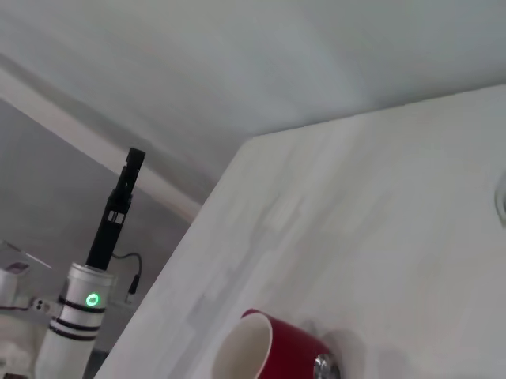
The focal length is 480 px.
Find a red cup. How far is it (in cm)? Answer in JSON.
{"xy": [283, 347], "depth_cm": 37.6}
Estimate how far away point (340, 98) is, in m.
0.69
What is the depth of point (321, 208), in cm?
58.9
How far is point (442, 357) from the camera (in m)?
0.35
